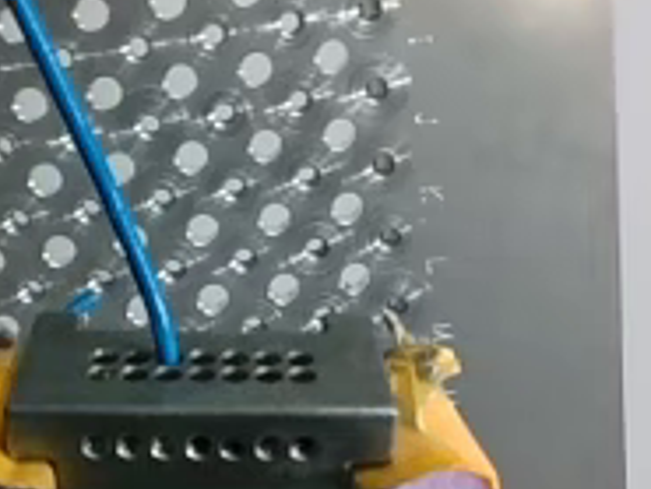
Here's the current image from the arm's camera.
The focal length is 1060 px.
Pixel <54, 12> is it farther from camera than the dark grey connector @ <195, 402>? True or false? True
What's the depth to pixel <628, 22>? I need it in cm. Estimated at 32.9 cm.
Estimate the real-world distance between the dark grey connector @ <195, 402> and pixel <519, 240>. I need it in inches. roughly 8.9 in
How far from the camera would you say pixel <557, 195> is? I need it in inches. Its depth is about 12.9 in.
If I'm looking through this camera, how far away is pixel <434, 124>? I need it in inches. Around 12.6 in.
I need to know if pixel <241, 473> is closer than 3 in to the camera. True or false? False
